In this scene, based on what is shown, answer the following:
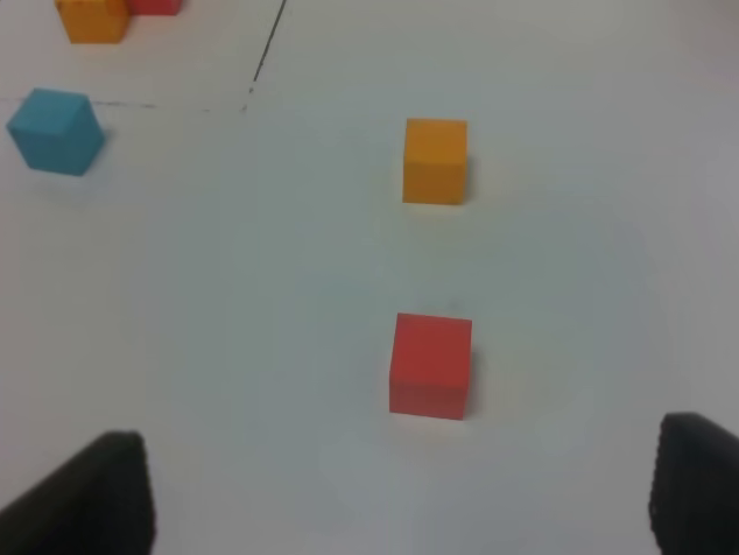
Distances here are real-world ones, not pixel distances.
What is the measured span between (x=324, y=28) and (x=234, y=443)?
1.119 ft

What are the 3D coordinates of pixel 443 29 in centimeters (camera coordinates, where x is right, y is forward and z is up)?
(5.7, 54.5, 19.0)

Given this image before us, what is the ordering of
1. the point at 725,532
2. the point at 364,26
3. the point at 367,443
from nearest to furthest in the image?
the point at 725,532, the point at 367,443, the point at 364,26

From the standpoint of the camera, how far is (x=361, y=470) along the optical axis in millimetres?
336

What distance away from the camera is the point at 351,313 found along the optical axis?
0.39 metres

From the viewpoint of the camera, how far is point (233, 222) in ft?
1.41

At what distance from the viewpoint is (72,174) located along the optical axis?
45.3cm

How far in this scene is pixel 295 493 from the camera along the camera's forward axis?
32.9cm

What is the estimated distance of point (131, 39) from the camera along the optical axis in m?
0.54

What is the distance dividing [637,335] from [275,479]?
0.20 metres

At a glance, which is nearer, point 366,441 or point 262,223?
point 366,441

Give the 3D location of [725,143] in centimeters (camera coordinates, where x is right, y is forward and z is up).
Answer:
(23.4, 46.7, 8.8)

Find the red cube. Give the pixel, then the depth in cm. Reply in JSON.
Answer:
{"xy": [430, 365], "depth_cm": 33.2}

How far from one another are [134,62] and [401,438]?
0.35 meters

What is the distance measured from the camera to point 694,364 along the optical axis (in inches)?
14.53

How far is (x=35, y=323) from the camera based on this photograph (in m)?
0.39

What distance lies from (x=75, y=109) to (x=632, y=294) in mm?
350

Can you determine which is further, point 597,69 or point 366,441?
point 597,69
